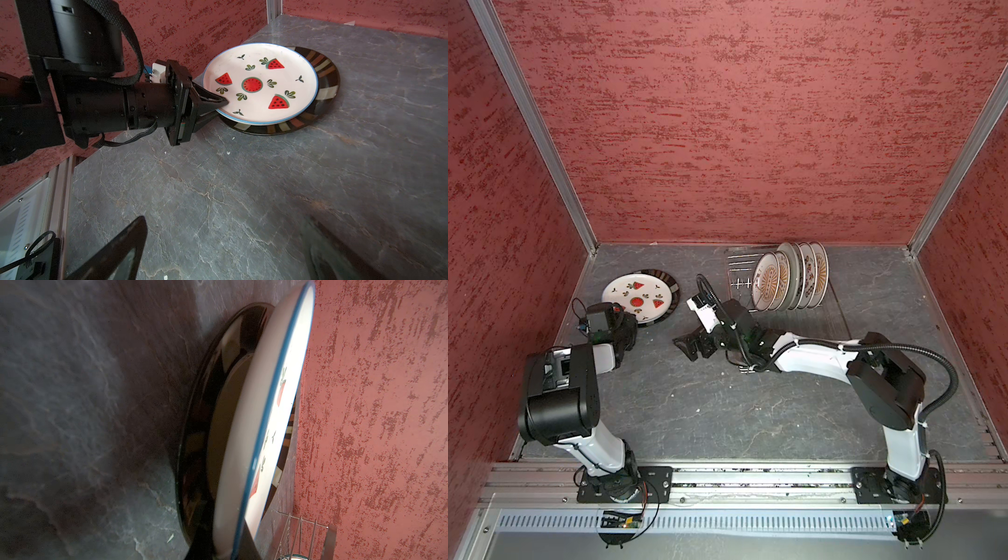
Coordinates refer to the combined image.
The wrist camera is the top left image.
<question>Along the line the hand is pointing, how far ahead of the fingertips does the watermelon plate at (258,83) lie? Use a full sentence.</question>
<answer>Along the gripper's pointing direction, the watermelon plate at (258,83) lies ahead of the fingertips by 24.8 cm.</answer>
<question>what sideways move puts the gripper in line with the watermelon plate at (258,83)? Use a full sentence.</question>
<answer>In the left-right direction, the watermelon plate at (258,83) is displaced from the claw by 7.6 cm to the right.</answer>
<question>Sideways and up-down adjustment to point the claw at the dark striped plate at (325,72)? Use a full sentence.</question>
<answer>The sideways and vertical offset from the gripper's axis to the dark striped plate at (325,72) is 18.6 cm to the right and 5.7 cm up.</answer>
